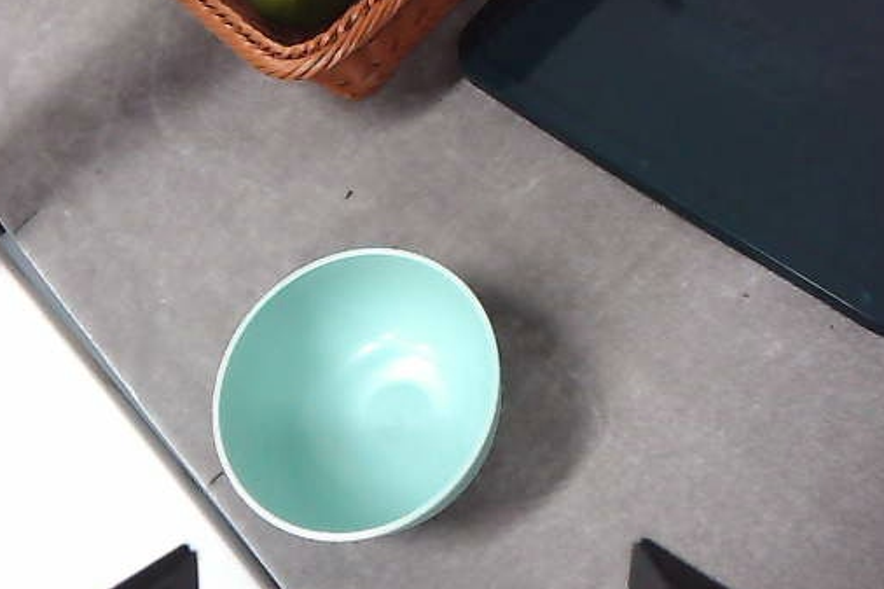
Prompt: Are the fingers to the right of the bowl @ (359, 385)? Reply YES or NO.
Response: YES

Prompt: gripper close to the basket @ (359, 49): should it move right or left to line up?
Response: left

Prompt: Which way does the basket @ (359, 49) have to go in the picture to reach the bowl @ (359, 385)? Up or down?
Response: down

